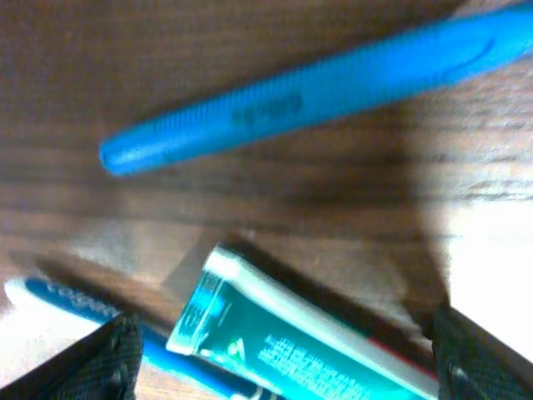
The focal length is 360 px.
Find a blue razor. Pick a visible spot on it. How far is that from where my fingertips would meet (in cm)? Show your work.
Where the fingertips would meet: pixel (273, 331), depth ≈ 9.5 cm
Blue razor: pixel (426, 59), depth ≈ 5.9 cm
Forward = object depth − fingertip depth = 5.9 − 9.5 = -3.6 cm
Right of the fingertips ≈ 2.5 cm
Down from the fingertips ≈ -5.8 cm
Straight-line distance = √(forward² + right² + down²) = √((-3.6)² + 2.5² + (-5.8)²) = 7.3 cm
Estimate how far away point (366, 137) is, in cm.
8.3
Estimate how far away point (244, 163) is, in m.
0.092
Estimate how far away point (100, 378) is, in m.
0.068
